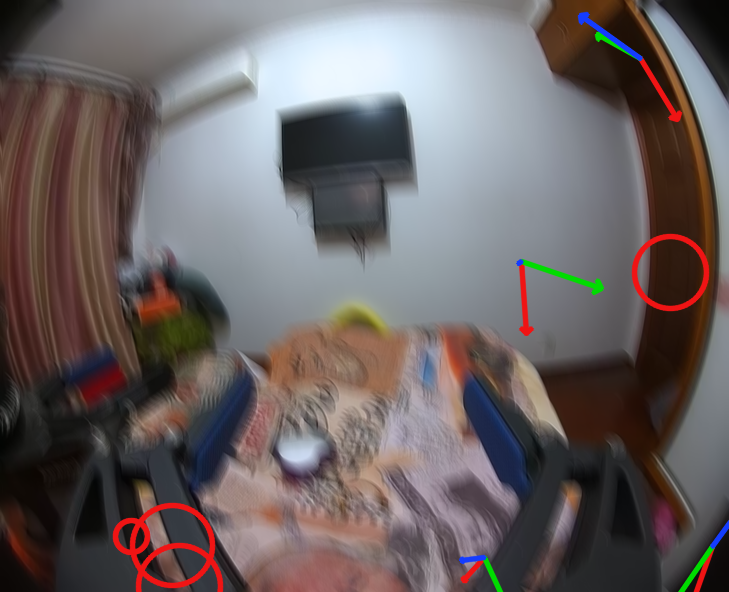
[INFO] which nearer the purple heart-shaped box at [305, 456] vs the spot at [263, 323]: purple heart-shaped box at [305, 456]
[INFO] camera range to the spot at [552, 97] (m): 1.11
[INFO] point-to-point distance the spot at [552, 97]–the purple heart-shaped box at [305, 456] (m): 2.20
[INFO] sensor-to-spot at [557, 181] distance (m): 1.26
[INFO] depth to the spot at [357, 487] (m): 0.32
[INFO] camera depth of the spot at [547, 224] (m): 1.34
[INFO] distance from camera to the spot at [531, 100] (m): 1.16
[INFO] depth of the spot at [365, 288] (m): 1.62
